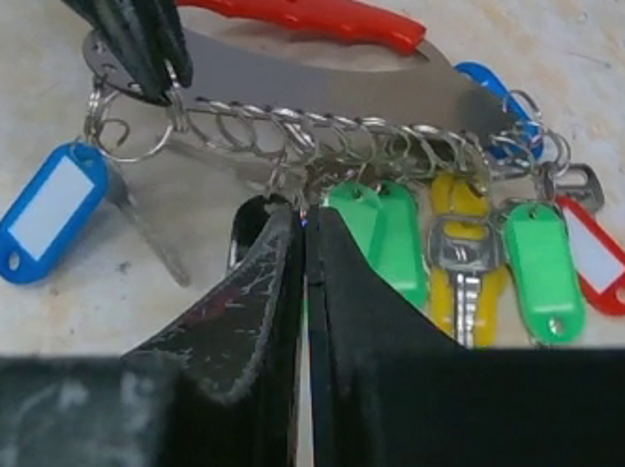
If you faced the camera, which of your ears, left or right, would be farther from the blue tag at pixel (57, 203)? left
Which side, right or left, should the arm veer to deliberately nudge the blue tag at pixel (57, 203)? left
